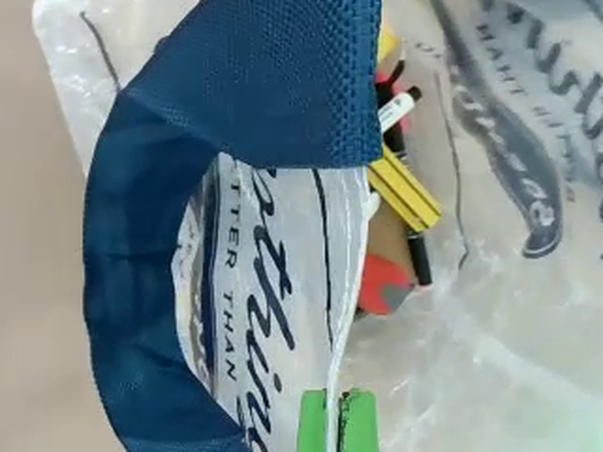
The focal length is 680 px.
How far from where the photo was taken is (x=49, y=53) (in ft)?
1.10

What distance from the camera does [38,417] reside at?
1.235 ft

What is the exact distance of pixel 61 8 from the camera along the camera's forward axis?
32.9 cm

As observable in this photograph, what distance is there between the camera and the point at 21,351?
0.36 m

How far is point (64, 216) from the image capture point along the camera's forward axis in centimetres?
35.7

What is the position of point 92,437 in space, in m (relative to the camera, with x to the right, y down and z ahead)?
(-0.129, 0.129, 0.389)

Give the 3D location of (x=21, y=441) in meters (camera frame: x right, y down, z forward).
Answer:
(-0.171, 0.130, 0.376)

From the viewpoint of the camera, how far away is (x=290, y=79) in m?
0.11

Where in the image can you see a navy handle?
(224, 143)

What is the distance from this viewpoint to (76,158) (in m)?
0.35

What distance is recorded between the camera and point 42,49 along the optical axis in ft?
1.09

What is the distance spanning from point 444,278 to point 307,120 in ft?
0.92

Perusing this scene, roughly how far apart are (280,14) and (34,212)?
28.3 cm
